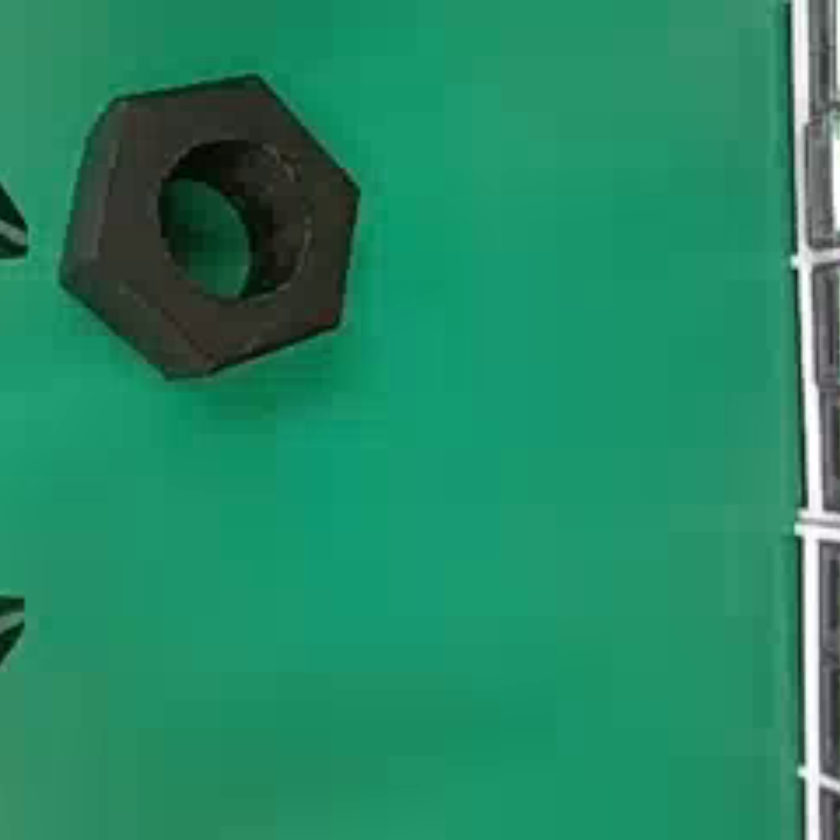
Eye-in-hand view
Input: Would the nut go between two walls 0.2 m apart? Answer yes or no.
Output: yes
